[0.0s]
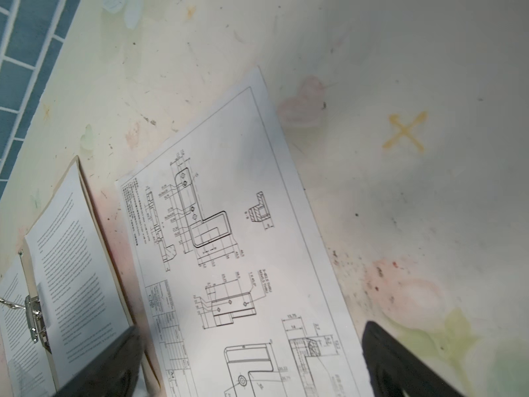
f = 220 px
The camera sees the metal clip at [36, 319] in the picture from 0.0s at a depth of thirty-four centimetres.
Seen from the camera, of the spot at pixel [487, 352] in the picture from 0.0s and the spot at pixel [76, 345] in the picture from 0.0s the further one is the spot at pixel [76, 345] in the picture from 0.0s.
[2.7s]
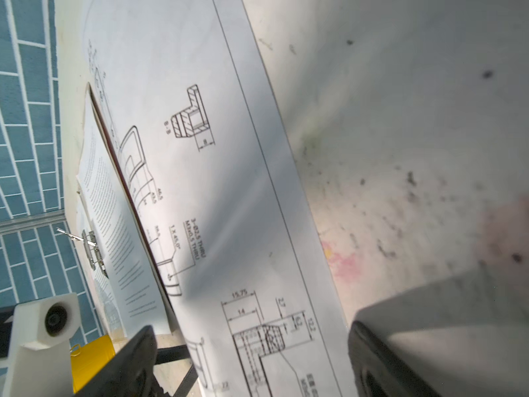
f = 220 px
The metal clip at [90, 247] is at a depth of forty-two centimetres.
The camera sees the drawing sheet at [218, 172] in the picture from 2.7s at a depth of eleven centimetres.
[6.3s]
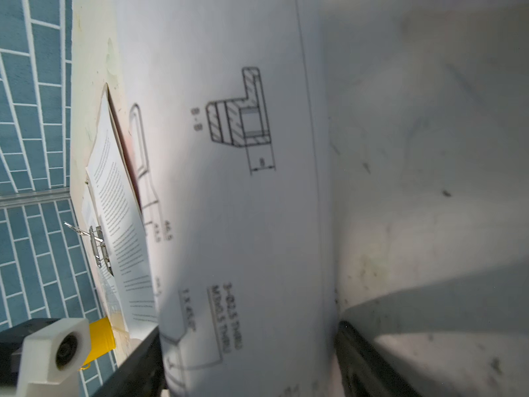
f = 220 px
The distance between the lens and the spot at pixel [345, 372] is seven centimetres.
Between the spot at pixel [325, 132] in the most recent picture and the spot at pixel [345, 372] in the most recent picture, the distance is eight centimetres.
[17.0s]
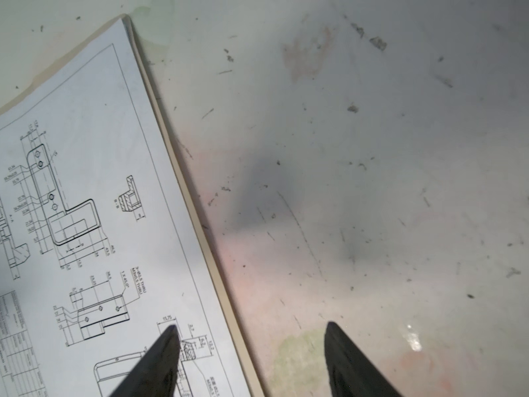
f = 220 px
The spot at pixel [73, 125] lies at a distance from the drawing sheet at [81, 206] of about five centimetres.
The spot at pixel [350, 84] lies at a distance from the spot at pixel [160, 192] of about thirteen centimetres.
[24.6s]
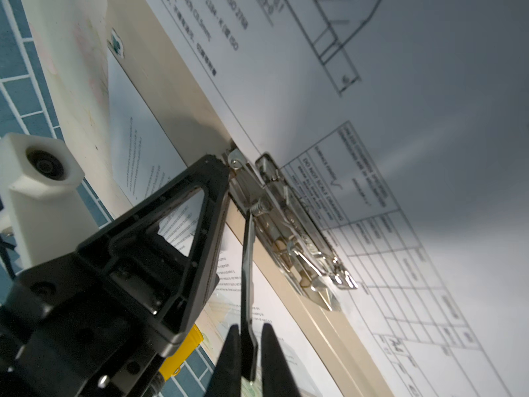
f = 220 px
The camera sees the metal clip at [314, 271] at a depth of twelve centimetres.
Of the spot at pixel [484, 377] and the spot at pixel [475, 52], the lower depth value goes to the spot at pixel [475, 52].
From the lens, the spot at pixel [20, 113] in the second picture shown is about forty-three centimetres away.
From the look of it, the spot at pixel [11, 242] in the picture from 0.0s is forty-two centimetres from the camera.
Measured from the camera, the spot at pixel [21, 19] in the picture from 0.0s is thirty centimetres away.
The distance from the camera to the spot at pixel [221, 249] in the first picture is nineteen centimetres.
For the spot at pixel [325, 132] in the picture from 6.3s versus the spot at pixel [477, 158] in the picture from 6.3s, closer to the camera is the spot at pixel [477, 158] in the picture from 6.3s.
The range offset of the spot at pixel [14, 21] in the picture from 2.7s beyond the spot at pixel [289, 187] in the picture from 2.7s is twenty-two centimetres.
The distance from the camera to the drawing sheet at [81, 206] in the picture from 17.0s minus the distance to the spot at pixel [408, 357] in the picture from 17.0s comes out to three centimetres.
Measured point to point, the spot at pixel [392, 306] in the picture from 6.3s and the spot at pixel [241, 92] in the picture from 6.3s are eight centimetres apart.
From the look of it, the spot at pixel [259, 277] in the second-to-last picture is thirteen centimetres from the camera.
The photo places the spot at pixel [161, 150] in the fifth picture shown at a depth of seventeen centimetres.
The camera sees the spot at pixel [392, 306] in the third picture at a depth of eight centimetres.
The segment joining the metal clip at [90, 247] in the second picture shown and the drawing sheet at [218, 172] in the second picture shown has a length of forty-six centimetres.
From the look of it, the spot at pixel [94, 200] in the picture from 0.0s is twenty-eight centimetres from the camera.
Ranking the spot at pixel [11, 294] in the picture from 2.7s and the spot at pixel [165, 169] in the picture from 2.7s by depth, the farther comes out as the spot at pixel [11, 294] in the picture from 2.7s.
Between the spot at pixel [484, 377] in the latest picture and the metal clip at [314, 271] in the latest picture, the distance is seven centimetres.
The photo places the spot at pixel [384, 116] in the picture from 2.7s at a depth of eight centimetres.
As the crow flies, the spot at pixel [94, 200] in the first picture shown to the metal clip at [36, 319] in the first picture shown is twenty-five centimetres.
